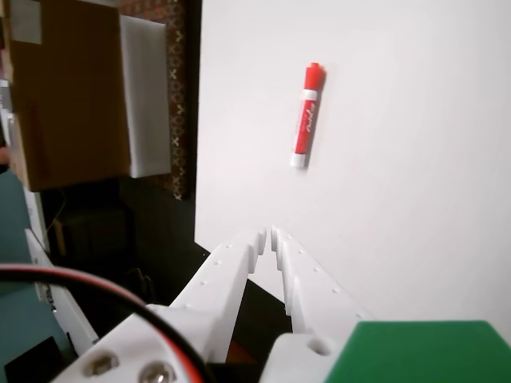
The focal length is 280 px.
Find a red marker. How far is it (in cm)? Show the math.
Location: (314, 73)
Edges: (296, 166), (316, 63)
Span in pixels = √((316 - 296)² + (166 - 63)²) = 105 px
Real span ≈ 12.0 cm
Distance from the camera = focal length × real span / span in pixels = 280 × 12.0 / 105 = 32.0 cm
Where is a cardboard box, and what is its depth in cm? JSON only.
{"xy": [68, 131], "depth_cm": 76.4}
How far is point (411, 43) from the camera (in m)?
0.256
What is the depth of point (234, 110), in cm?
42.7
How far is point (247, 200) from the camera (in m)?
0.446
